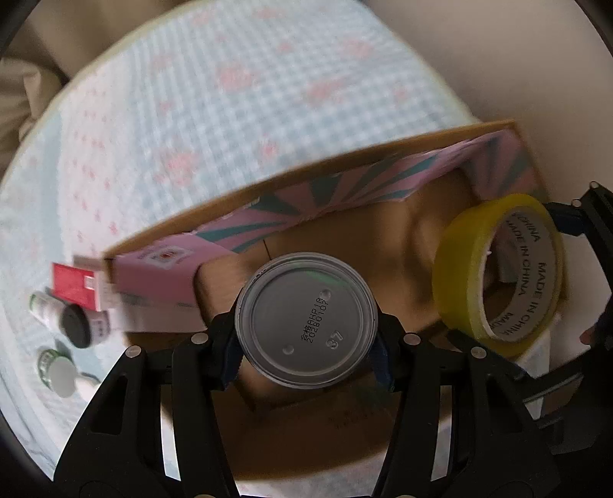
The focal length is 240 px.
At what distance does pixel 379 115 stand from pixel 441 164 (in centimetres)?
10.4

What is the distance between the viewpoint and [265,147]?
207mm

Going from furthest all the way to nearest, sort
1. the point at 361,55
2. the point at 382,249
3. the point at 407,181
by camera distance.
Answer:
1. the point at 361,55
2. the point at 382,249
3. the point at 407,181

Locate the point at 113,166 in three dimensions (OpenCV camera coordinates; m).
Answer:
(-0.233, -0.085, 0.205)

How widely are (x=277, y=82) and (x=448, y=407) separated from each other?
0.32 metres

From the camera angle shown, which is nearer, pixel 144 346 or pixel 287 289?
pixel 287 289

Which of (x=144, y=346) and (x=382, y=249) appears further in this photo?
(x=382, y=249)

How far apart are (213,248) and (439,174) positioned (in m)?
0.19

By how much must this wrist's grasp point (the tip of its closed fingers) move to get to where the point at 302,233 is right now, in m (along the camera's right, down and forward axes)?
(-0.003, -0.037, 0.067)

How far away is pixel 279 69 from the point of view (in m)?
0.22

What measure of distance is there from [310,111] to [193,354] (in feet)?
0.74

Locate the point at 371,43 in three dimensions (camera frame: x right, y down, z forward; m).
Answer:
(0.088, -0.259, 0.228)

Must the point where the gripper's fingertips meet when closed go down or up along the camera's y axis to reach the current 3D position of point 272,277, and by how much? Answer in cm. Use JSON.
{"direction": "up", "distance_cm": 2.0}

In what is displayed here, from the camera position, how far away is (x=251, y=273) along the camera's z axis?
0.633 ft

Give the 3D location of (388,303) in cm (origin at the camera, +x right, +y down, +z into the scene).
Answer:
(7.3, 5.9, 19.3)

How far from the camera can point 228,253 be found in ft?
0.57

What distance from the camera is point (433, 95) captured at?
8.49 inches

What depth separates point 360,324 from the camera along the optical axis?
8.2 centimetres

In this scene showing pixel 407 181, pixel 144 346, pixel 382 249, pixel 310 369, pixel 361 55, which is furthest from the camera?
pixel 361 55

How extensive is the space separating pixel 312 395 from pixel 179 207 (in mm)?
213

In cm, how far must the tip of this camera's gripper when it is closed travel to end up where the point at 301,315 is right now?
5.0

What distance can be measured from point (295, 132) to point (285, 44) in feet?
0.48

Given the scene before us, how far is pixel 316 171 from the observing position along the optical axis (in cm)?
10.7

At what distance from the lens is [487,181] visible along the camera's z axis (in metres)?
0.17

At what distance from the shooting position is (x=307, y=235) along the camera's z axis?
0.647 ft

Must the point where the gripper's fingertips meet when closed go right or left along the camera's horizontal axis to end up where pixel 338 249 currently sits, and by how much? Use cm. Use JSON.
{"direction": "right", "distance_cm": 2.8}

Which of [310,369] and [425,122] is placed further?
[425,122]
